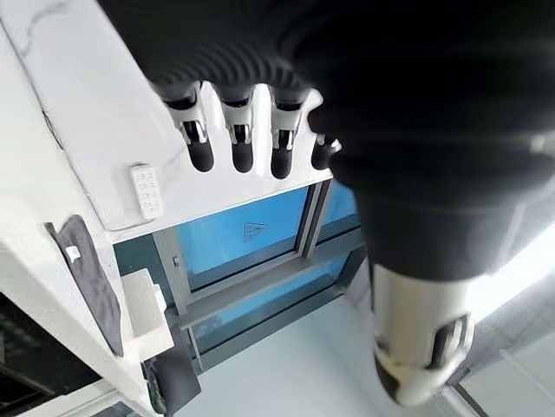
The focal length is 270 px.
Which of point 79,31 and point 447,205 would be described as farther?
point 79,31

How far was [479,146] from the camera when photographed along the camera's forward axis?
0.04 meters

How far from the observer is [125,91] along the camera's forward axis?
2.391 feet

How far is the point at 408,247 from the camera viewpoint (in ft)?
0.18

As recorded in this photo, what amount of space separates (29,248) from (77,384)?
1.447 ft

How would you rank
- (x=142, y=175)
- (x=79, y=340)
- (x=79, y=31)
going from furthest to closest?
(x=142, y=175) → (x=79, y=31) → (x=79, y=340)

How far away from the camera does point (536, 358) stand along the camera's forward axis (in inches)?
71.69

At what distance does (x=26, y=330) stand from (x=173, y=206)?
70.1 cm

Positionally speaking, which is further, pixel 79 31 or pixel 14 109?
pixel 79 31

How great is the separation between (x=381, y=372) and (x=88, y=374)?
735mm

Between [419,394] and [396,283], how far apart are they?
4.0 centimetres

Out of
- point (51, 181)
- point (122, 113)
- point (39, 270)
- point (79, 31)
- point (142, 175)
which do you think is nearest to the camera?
point (39, 270)

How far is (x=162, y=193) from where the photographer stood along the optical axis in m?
1.00

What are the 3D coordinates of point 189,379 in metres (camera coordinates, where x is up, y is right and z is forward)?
(-0.693, -0.418, 1.235)

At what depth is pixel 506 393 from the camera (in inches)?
80.07

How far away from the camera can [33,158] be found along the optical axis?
47.1cm

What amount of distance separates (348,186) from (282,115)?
97mm

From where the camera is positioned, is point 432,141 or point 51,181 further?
point 51,181

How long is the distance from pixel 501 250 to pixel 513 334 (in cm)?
255.4

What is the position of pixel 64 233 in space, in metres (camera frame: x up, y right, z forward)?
(-0.013, -0.376, 0.472)

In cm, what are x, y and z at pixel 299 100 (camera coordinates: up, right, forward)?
(6.0, 0.8, 13.0)

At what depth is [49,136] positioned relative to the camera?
637 millimetres

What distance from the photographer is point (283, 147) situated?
0.553 ft
